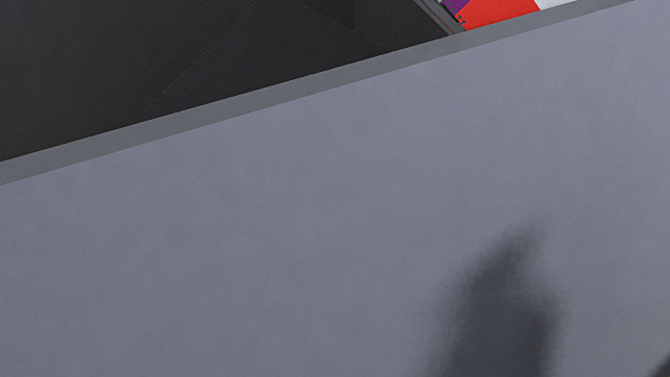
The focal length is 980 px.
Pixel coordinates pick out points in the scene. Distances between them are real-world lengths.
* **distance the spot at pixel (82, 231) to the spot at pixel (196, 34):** 345 mm
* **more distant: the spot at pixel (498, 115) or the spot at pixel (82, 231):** the spot at pixel (498, 115)
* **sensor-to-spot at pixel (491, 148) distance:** 359 mm
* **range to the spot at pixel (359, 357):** 367 mm
